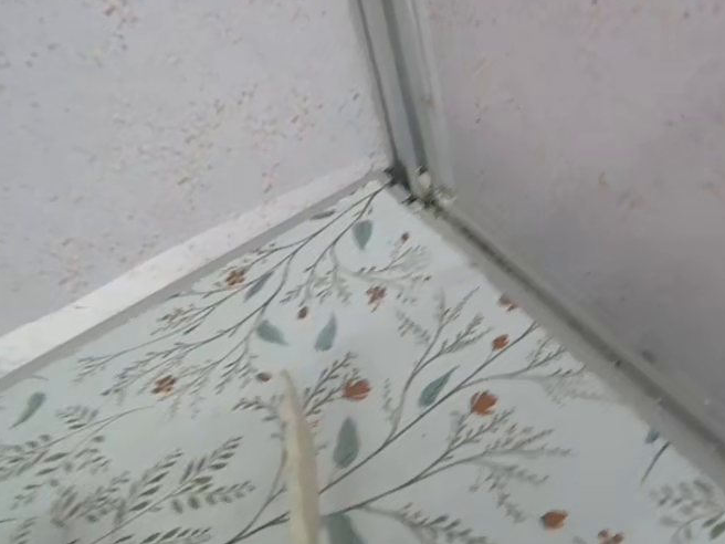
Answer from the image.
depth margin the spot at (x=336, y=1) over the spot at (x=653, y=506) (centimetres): 21.6
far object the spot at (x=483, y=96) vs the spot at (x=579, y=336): spot at (x=483, y=96)
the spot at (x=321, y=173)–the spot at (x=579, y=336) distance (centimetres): 26.7
